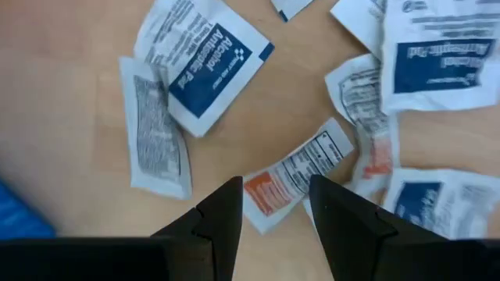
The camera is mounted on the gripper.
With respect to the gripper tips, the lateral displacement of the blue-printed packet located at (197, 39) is 3 cm to the left.
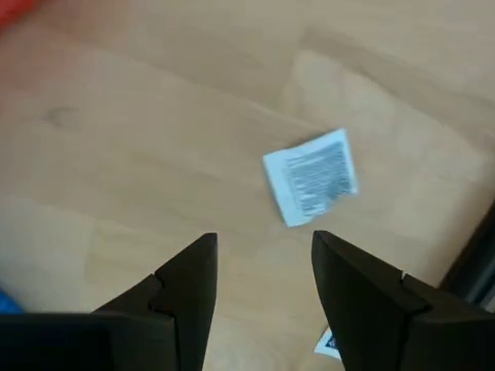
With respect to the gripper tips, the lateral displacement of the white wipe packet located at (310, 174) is 4 cm to the right.
